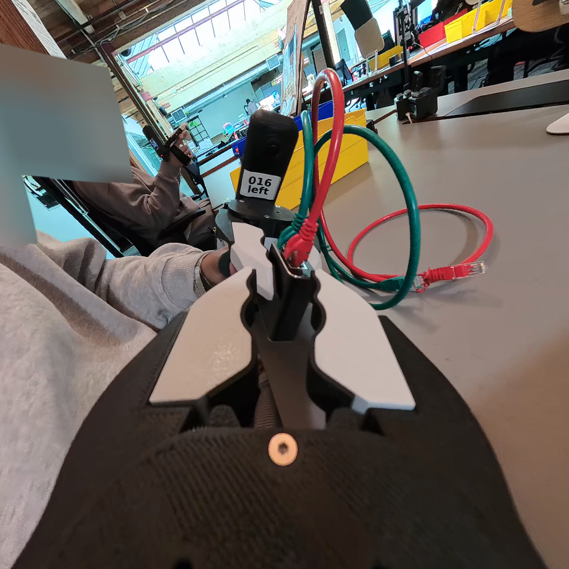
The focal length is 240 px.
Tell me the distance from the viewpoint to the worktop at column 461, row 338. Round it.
That's 7 in.

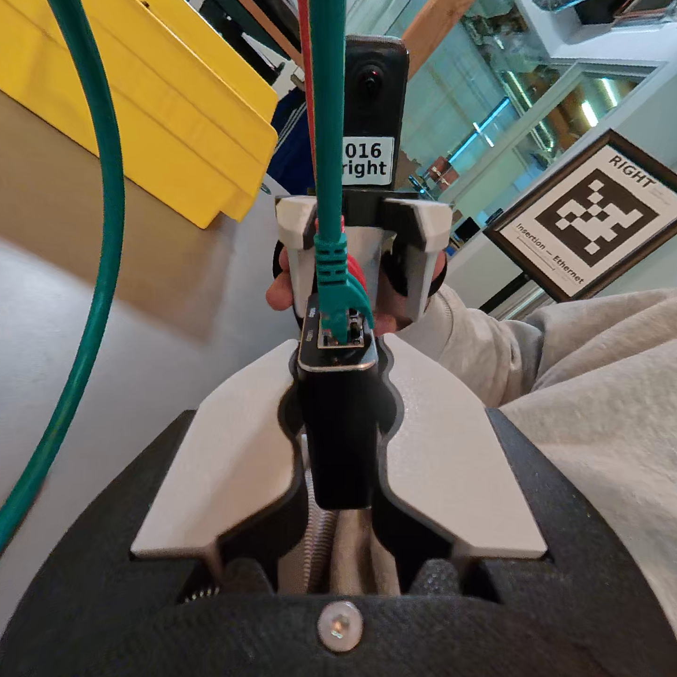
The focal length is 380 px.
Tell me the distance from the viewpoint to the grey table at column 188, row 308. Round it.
That's 10 in.

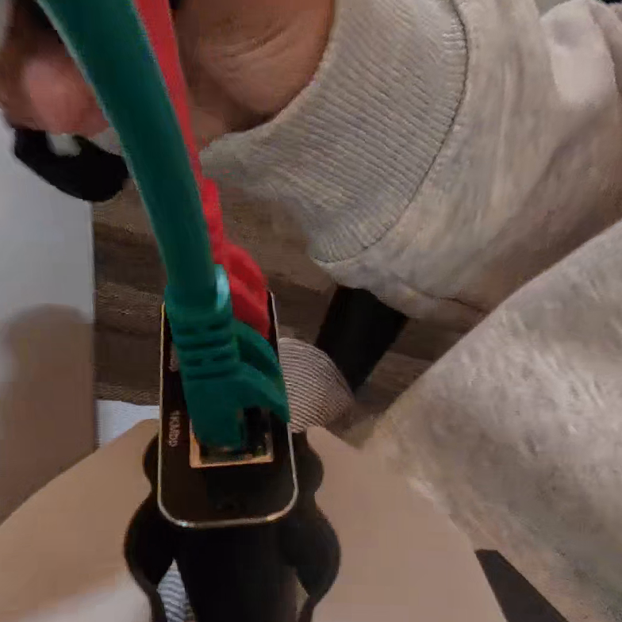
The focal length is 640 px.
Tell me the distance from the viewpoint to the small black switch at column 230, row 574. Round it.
That's 4 in.

